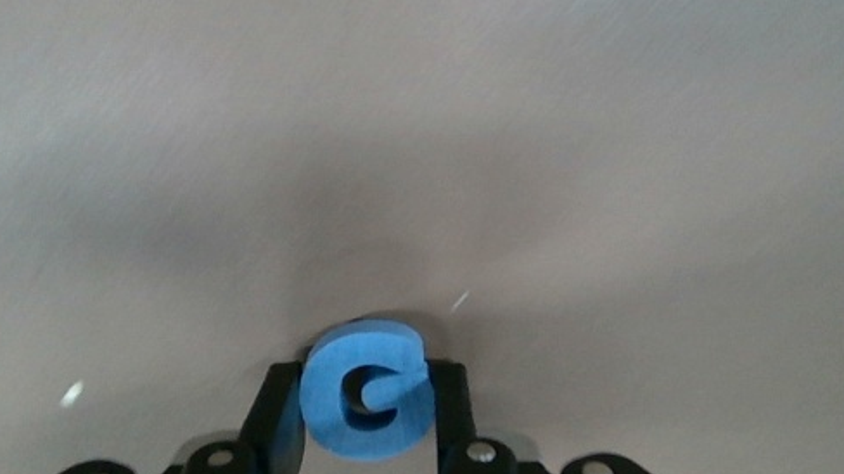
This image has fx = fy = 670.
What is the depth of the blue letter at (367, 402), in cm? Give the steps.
Physical span ≈ 3.2 cm
Edge pixels: (350, 324), (380, 459)
Span in the image = √((380 - 350)² + (459 - 324)²) = 138 px
Depth = focal length × physical span / span in the image = 670 × 3.2 / 138 = 15.5 cm
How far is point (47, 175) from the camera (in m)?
0.163
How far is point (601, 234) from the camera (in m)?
0.155
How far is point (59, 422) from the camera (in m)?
0.171
